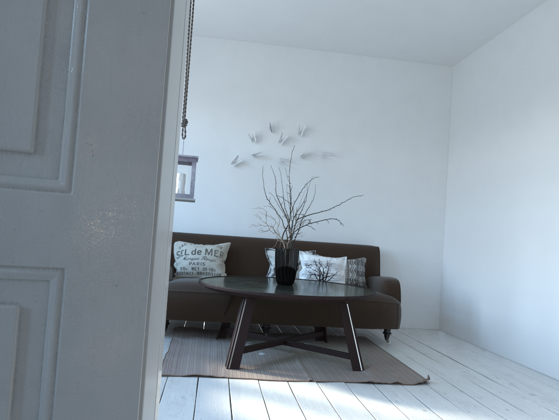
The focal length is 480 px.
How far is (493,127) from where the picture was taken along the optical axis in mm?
4352

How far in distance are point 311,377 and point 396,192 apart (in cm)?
265

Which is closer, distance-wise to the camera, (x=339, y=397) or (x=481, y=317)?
(x=339, y=397)

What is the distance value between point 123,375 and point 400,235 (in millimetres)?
4575

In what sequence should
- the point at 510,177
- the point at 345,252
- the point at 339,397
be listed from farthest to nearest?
the point at 345,252, the point at 510,177, the point at 339,397

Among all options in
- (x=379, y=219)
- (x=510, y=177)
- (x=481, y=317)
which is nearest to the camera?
(x=510, y=177)

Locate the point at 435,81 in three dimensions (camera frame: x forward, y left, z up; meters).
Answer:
(5.18, -1.67, 1.47)

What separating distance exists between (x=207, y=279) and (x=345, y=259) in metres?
1.45

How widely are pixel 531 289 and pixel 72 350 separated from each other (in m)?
3.70

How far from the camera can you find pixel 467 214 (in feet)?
15.4

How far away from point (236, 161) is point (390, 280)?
1899 millimetres

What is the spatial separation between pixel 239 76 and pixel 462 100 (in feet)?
7.48

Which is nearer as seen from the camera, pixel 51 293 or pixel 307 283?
pixel 51 293

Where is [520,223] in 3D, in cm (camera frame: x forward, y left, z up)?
(386, -192, -4)

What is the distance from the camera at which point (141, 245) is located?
76 cm

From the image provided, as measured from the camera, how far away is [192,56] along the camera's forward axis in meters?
4.84

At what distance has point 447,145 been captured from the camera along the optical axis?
517 centimetres

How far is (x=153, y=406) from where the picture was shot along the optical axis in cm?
100

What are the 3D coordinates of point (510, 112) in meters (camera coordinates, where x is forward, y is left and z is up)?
(4.10, -1.96, 0.90)

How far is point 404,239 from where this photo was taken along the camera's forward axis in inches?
200

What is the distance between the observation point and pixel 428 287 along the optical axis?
5091 mm

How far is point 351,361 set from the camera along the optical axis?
3.20 metres

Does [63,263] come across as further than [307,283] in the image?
No
